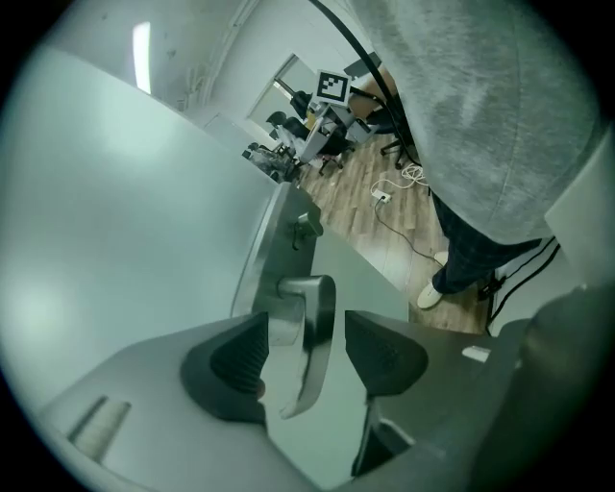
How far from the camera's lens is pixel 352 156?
5.924ft

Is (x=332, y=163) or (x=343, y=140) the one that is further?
(x=332, y=163)

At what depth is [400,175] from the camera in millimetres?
1165

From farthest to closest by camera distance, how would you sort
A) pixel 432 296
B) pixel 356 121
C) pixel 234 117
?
pixel 234 117 > pixel 432 296 > pixel 356 121

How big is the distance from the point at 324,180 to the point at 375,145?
0.85 meters

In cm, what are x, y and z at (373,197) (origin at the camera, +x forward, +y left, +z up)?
(129.0, -62.7, 43.1)

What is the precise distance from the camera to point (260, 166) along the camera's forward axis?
2.62 metres

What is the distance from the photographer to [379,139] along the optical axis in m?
1.56

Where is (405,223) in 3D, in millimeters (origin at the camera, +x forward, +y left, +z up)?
(979, -750, 143)

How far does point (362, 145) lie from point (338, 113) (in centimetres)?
202.1

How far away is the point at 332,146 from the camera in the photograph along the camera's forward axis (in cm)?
29.6

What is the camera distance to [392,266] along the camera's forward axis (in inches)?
36.63

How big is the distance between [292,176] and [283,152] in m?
0.52

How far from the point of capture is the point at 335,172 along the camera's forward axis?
1.90 m

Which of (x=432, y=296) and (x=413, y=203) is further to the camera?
(x=413, y=203)

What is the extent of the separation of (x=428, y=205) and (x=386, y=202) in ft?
1.15

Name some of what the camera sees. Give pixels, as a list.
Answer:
- metal lever handle [312,327]

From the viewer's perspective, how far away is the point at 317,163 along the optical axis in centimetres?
181.2
